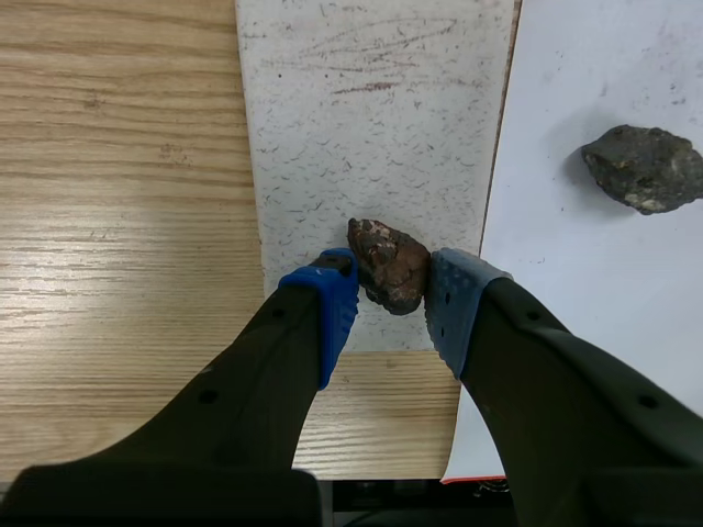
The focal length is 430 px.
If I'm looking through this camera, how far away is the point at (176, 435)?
Maybe 6.8 cm.

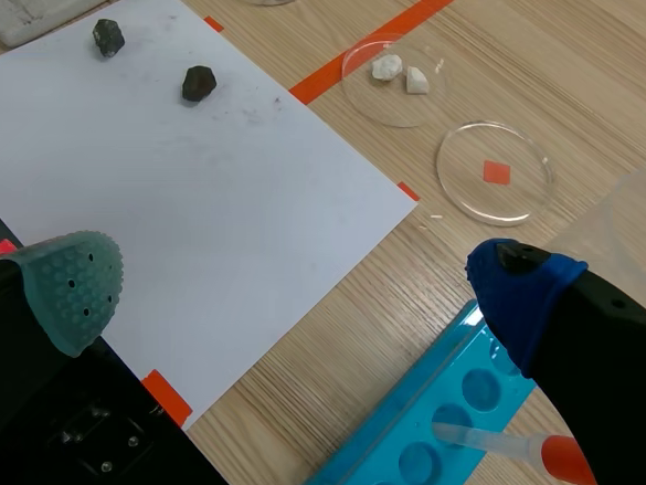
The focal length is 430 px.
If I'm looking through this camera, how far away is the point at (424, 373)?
Maybe 25.4 cm.

